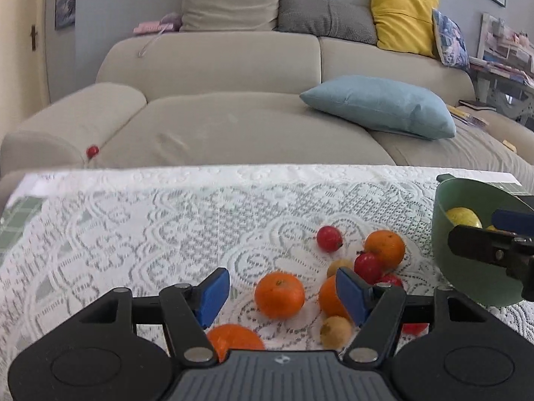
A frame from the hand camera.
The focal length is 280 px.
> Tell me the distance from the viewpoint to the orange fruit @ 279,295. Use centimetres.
22.4cm
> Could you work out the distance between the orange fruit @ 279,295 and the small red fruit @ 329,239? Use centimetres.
11.0cm
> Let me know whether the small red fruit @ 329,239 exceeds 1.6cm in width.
yes
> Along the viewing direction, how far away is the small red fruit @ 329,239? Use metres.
0.311m
